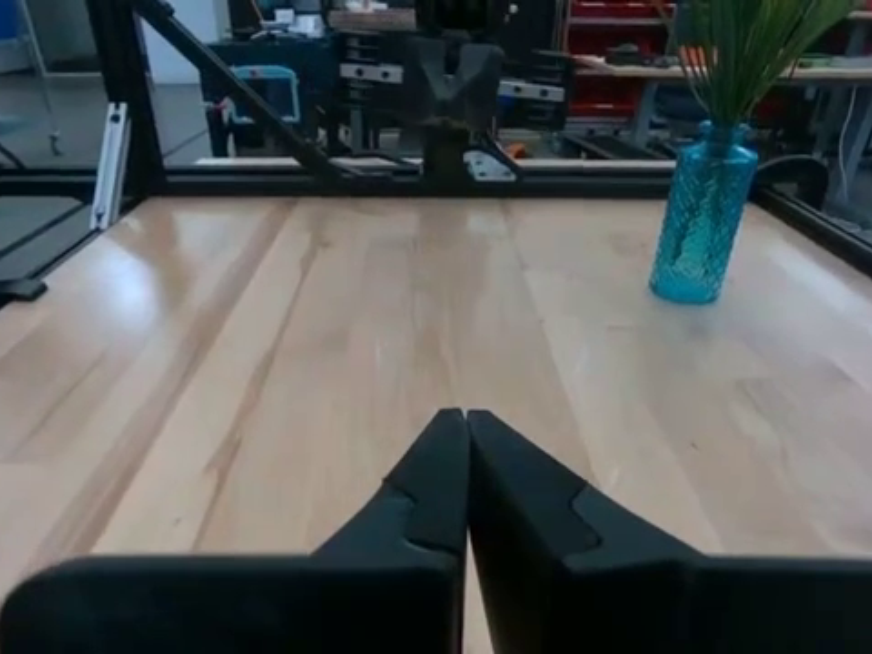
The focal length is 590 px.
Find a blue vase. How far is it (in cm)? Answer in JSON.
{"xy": [718, 162], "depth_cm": 41.8}
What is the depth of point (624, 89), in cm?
364.0
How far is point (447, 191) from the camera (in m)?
0.69
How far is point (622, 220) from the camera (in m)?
0.63
